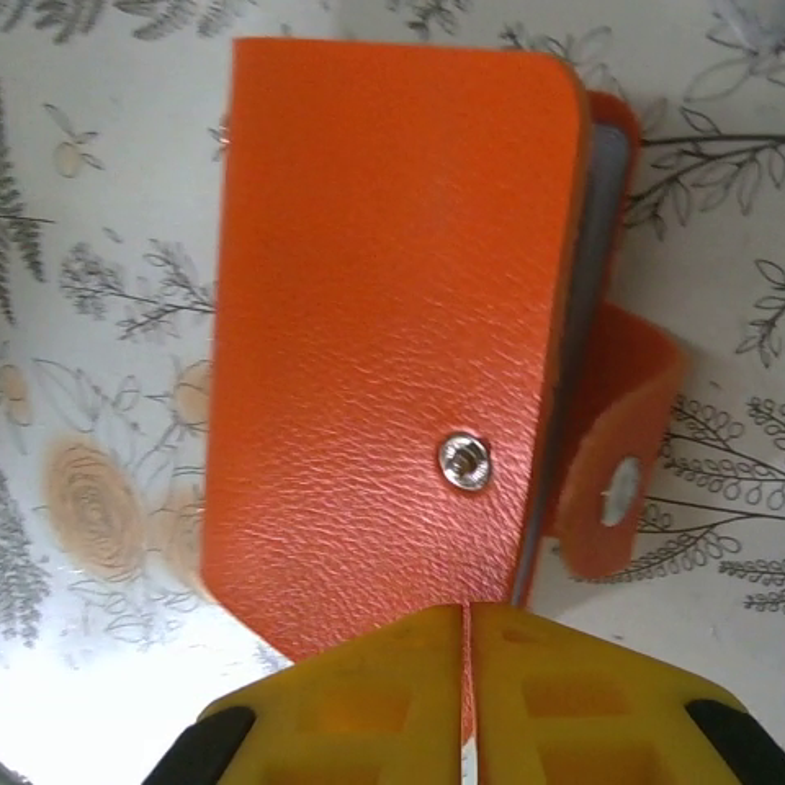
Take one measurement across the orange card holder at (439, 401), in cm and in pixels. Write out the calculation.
Physical span: about 7.8 cm
Edges: (215, 344), (680, 371)
Span in the image = sqrt((680 - 215)^2 + (371 - 344)^2) = 466 px
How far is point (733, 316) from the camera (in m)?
0.094
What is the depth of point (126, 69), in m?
0.135
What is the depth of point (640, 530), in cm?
10.7
